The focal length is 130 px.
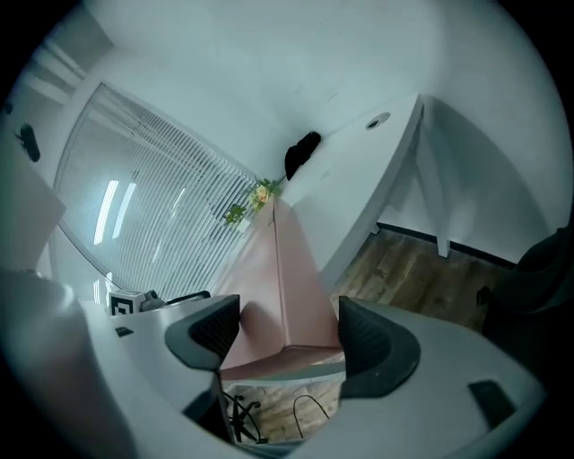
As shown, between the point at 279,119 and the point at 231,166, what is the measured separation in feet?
1.099

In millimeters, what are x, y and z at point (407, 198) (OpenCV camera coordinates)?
(506, -136, 460)

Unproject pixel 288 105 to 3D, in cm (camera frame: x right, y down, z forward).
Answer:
(0.0, -50.7, 43.4)

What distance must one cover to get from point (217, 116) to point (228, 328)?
0.828 meters

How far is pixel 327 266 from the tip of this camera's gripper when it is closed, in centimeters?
6.9

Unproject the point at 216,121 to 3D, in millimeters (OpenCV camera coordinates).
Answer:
(-353, -539, 518)

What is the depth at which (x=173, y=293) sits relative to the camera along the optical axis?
656 millimetres

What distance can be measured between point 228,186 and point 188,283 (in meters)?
0.621

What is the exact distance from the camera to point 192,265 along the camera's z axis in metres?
0.670

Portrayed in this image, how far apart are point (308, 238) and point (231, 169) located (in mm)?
638

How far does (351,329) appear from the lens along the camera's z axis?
6.3 cm

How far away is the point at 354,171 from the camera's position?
202 mm

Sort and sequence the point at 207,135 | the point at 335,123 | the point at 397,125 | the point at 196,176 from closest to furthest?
1. the point at 397,125
2. the point at 335,123
3. the point at 207,135
4. the point at 196,176

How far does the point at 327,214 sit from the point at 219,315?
7.27 inches

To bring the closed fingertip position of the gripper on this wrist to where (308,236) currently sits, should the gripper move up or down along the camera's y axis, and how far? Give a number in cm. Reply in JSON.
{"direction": "up", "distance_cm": 4.4}

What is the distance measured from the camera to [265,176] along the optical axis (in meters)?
0.659

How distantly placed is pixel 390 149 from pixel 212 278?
915 mm

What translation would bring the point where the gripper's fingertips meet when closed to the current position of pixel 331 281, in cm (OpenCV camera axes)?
(5.9, 0.9, 4.8)

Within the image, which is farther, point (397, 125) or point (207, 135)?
point (207, 135)

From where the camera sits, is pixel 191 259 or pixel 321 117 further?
pixel 191 259

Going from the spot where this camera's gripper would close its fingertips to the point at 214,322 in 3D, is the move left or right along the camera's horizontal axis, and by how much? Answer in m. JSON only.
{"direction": "left", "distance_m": 0.031}

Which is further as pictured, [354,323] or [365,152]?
[365,152]

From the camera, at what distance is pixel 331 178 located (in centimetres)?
25.9

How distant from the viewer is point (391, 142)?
0.517 feet

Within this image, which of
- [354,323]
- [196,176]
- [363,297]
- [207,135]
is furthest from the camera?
[363,297]

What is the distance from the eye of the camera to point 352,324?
6.4 cm

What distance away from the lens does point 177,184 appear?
567 millimetres
